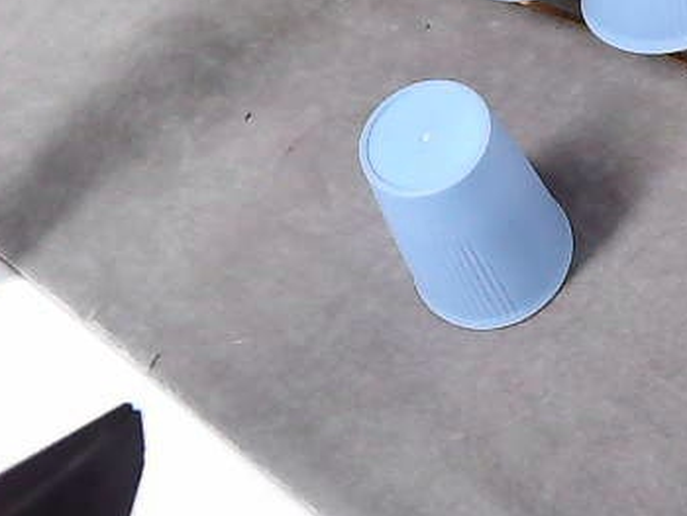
Prompt: Please estimate how far the blue cup @ (481, 234) lies ahead of the gripper tips along its pointing axis. No need to be exact. Reply in plain English.
Response: It's 23 cm.

Prompt: The blue cup @ (481, 234), left or right of the fingertips, and how much? No need to be exact. Reply in plain English.
Response: Close to 2 cm to the right.

